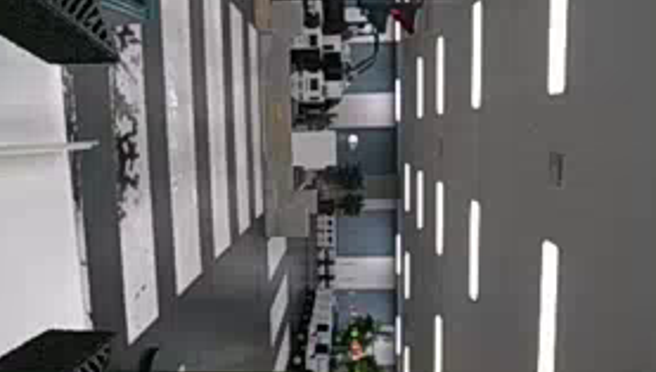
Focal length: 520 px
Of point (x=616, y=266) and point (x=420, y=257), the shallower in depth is point (x=616, y=266).
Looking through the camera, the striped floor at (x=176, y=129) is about 3.18 meters away.
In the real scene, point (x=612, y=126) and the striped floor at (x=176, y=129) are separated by 2.68 meters, point to point.
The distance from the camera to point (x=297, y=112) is 9.71 meters.
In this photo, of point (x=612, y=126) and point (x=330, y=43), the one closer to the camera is point (x=612, y=126).
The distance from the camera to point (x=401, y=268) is 12.92 meters.
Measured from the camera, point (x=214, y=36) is 4.13 meters away.
